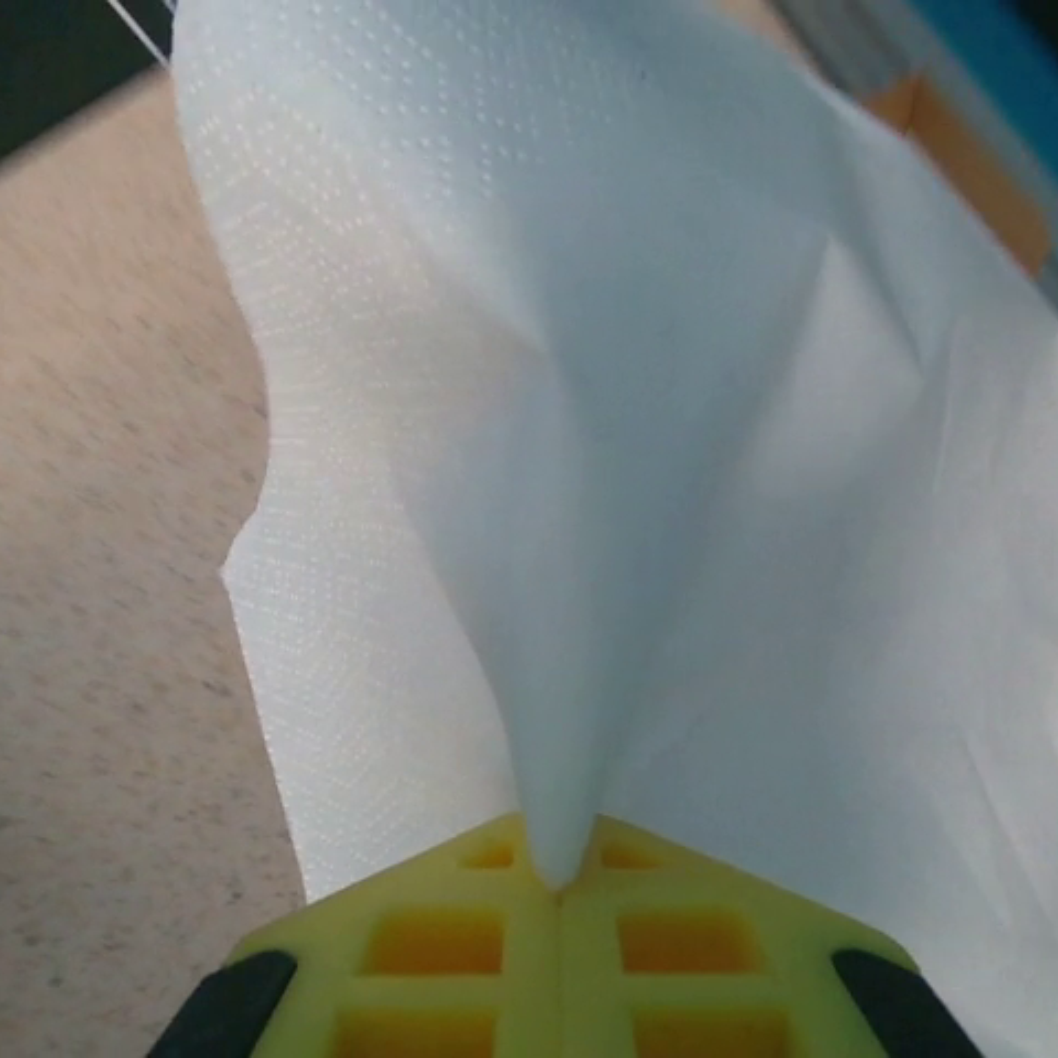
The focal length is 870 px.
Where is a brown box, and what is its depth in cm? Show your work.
Pixel: (909, 104)
Endpoints: (890, 86), (1050, 251)
Apparent size = sqrt((1050 - 890)^2 + (251 - 86)^2) = 230 px
Physical size ≈ 6.4 cm
Depth = focal length * physical size / apparent size = 870 * 6.4 / 230 = 24.2 cm
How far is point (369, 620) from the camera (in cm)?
8.6
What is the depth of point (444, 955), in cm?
7.2
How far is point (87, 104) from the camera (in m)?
0.39
